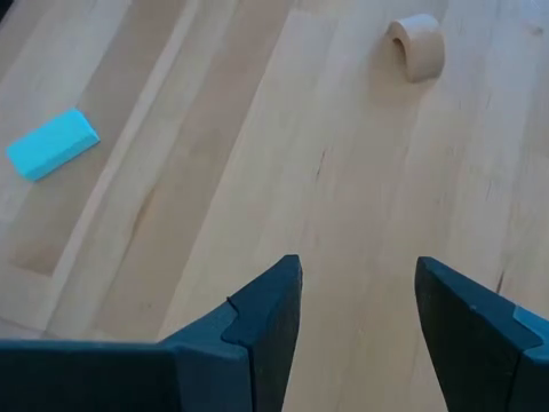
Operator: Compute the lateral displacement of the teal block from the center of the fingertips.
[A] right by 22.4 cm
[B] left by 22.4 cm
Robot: [B]
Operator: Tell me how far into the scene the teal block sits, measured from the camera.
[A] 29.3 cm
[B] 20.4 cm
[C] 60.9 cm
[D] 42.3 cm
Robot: [A]
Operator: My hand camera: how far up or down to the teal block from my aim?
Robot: up by 0.6 cm
